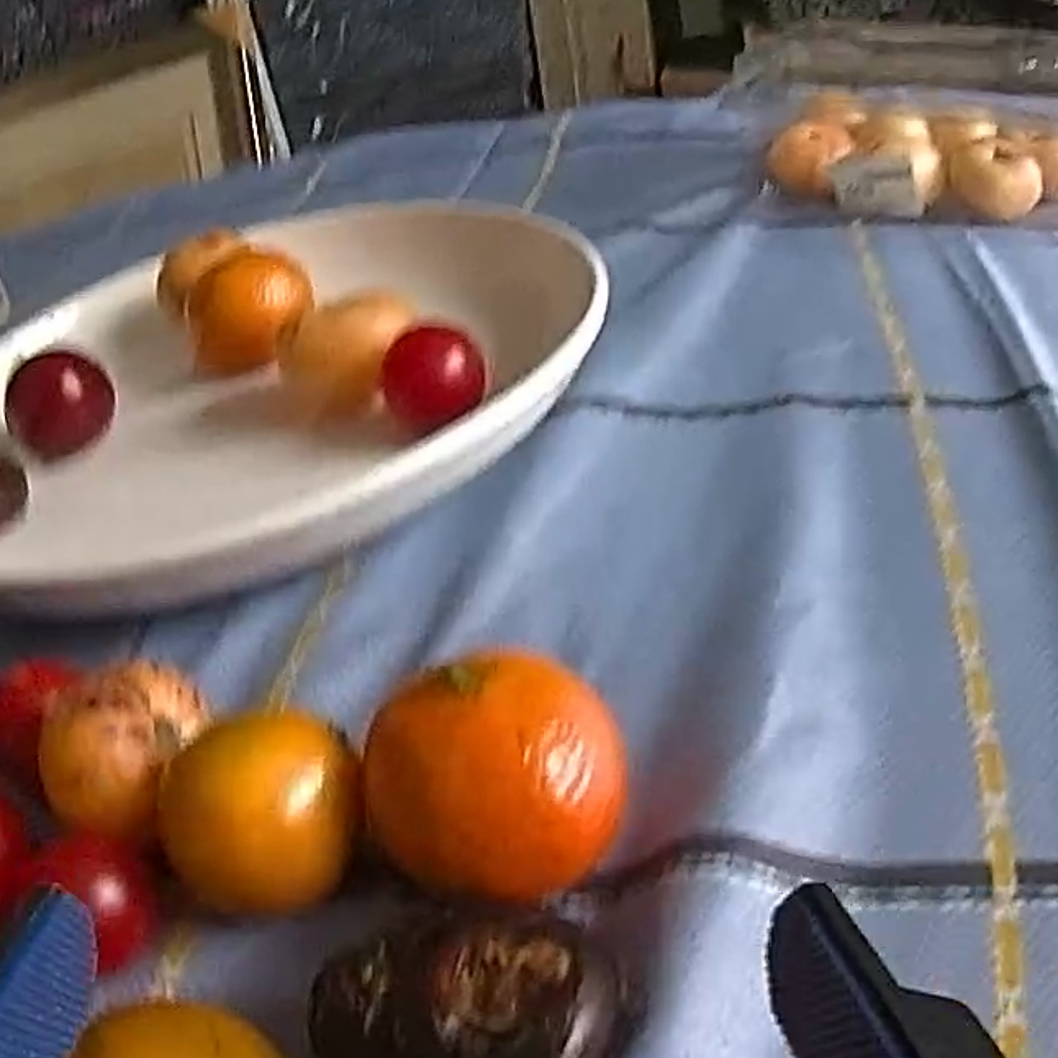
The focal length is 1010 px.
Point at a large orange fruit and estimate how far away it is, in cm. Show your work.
Position in the image: (492, 767)
Edge pixels: (364, 774), (626, 774)
Size in pixels = 626 − 364 = 262 px
Real size ≈ 4.4 cm
Depth = focal length × real size / size in pixels = 1010 × 4.4 / 262 = 17.0 cm
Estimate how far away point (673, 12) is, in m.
1.183
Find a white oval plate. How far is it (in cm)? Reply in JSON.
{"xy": [210, 493], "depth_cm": 29.9}
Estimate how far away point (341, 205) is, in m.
0.536
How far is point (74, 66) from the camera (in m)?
1.328
